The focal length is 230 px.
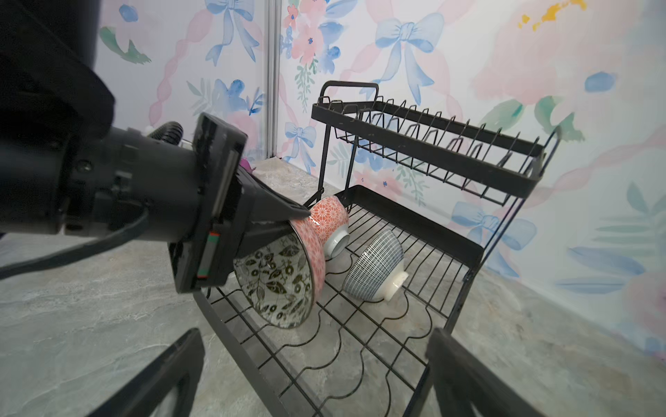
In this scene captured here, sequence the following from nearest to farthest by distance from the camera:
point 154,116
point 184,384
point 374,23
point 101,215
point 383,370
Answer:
point 184,384, point 101,215, point 383,370, point 374,23, point 154,116

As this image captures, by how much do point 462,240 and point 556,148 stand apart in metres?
0.204

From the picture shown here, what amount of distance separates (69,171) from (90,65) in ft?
0.145

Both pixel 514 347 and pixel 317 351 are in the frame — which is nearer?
pixel 317 351

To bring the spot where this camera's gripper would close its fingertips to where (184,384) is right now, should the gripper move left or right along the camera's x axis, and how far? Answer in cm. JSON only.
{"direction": "left", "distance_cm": 4.4}

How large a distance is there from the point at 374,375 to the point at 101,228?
1.022 feet

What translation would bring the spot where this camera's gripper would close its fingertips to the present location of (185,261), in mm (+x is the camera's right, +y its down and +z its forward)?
(-84, -20, 52)

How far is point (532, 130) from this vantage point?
413mm

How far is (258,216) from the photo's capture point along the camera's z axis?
162 mm

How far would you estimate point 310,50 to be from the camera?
656 mm

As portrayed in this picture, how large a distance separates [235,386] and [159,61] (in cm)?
63.2

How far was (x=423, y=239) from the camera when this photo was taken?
0.497 meters

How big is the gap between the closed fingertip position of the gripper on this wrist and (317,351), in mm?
246

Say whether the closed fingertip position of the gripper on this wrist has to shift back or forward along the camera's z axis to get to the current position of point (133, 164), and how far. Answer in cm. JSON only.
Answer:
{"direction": "forward", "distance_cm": 2.4}

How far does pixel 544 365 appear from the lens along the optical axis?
0.336 metres

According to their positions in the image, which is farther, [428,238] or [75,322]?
[428,238]

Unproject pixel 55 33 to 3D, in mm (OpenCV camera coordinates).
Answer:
(-87, -54, 77)

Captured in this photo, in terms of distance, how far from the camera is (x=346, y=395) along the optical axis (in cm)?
26.9

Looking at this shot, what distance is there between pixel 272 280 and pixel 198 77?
58.4 centimetres

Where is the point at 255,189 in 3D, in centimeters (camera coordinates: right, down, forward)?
(-4.1, -1.1, 15.1)

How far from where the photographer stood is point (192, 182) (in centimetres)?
13.6

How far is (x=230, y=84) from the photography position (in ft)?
2.234

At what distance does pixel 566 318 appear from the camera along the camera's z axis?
414mm

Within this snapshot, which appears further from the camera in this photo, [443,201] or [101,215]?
[443,201]

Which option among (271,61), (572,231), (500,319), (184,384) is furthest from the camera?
(271,61)

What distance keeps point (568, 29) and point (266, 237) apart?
1.761 feet

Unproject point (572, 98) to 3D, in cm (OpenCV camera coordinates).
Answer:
(40.9, -16.4, 37.5)
